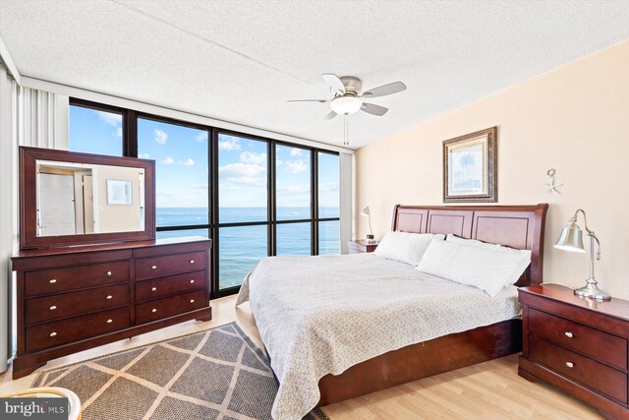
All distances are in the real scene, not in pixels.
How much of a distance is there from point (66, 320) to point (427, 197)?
13.9 ft

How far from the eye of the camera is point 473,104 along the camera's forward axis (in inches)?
127

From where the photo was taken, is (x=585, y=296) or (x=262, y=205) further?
(x=262, y=205)

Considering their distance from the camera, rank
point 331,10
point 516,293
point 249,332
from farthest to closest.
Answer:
point 249,332
point 516,293
point 331,10

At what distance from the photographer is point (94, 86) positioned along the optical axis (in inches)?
107

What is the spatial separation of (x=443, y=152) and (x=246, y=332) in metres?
3.28

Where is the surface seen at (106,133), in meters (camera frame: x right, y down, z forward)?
(-2.45, -0.90, 3.21)

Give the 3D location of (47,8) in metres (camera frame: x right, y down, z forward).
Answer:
(-1.66, -1.25, 1.69)

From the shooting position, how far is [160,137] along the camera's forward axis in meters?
4.14

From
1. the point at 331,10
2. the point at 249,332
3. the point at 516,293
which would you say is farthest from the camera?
the point at 249,332

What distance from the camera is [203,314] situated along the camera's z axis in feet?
10.5

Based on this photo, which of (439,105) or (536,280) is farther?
(439,105)

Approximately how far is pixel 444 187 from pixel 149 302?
374 cm

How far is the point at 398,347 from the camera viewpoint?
1.89 m

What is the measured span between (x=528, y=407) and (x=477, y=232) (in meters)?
1.71

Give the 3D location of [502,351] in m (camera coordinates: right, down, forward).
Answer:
(1.62, 1.22, 2.34)

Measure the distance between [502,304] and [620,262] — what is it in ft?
2.94

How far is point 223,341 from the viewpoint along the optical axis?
273 cm

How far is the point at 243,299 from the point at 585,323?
319cm

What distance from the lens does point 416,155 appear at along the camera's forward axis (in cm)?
412

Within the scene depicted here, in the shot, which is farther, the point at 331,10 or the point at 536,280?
the point at 536,280

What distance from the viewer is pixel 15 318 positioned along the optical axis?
7.61 ft

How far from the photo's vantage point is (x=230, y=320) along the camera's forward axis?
10.6 ft
